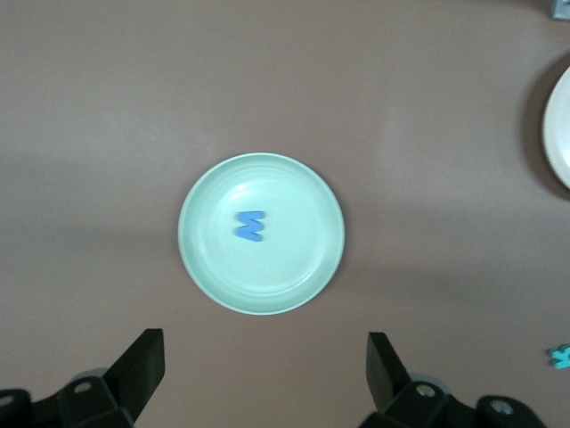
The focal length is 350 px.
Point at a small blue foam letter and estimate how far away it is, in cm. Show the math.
Position in the image: (248, 218)
Edge pixels: (248, 239), (251, 211)
Apparent span = sqrt((251 - 248)^2 + (239 - 211)^2) = 28 px
Actual span: about 3.6 cm
Distance from the camera = focal length * actual span / apparent span = 350 * 3.6 / 28 = 45.0 cm
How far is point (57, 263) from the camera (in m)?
0.452
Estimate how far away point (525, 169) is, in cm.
43.6
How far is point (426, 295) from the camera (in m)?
0.455
